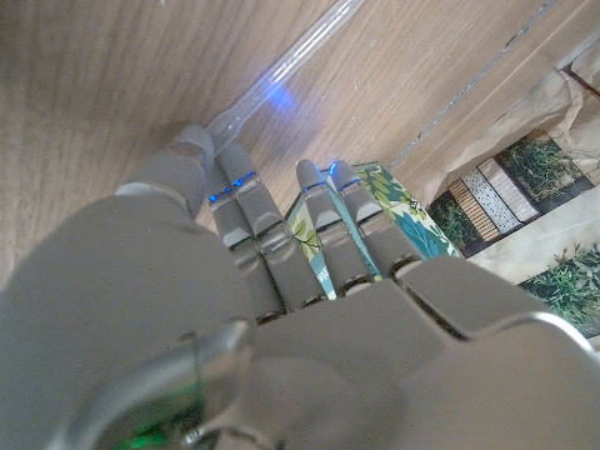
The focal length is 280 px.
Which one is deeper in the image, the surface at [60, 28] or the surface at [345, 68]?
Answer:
The surface at [345, 68]
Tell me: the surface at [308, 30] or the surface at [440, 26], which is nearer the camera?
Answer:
The surface at [308, 30]
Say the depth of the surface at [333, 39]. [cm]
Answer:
Approximately 14.6 centimeters
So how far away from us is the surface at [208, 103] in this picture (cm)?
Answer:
Approximately 13.3 centimeters
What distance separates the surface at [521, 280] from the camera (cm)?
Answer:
Approximately 47.4 centimeters
